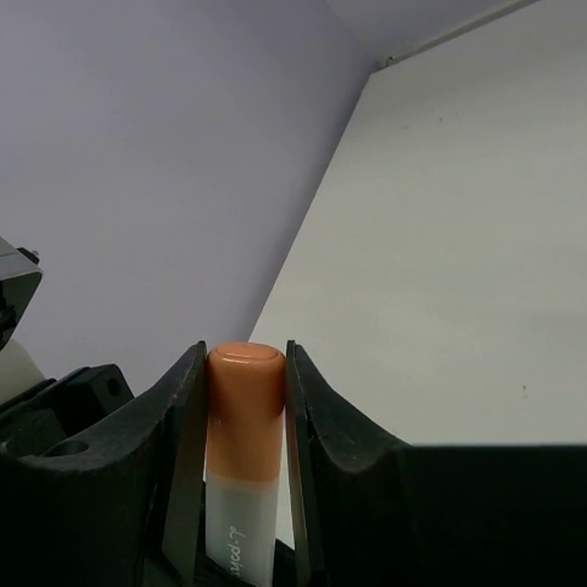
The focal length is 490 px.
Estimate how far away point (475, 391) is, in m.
0.352
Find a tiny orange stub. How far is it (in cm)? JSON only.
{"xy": [245, 369], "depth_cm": 13.5}
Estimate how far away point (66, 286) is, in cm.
54.0
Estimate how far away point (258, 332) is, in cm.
61.6
